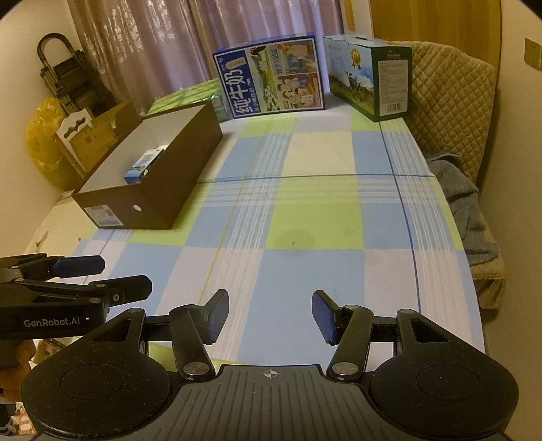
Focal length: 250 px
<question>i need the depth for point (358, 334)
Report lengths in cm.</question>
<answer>7.4 cm.</answer>
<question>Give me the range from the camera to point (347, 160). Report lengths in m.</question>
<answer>0.493 m.</answer>
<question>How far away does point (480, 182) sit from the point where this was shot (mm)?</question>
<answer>792 mm.</answer>
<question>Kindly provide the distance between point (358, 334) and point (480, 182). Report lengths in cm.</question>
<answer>115.3 cm.</answer>
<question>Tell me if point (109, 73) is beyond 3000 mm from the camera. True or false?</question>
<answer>False.</answer>
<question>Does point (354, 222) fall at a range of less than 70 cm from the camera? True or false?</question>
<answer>True.</answer>
